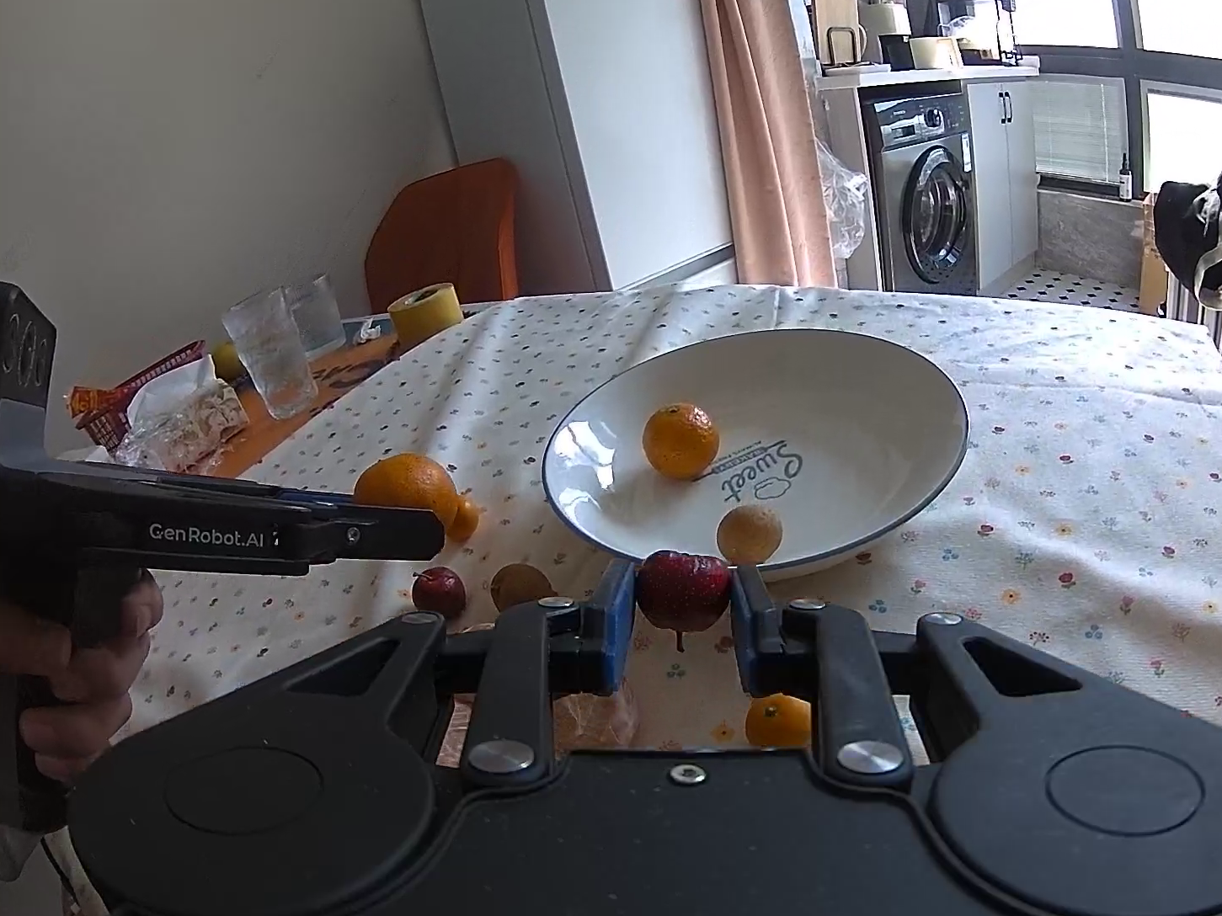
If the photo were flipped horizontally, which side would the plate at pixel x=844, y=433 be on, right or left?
left
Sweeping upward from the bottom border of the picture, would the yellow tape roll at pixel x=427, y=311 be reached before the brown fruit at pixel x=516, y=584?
no
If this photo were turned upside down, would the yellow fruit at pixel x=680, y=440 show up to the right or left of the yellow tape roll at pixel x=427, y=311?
left
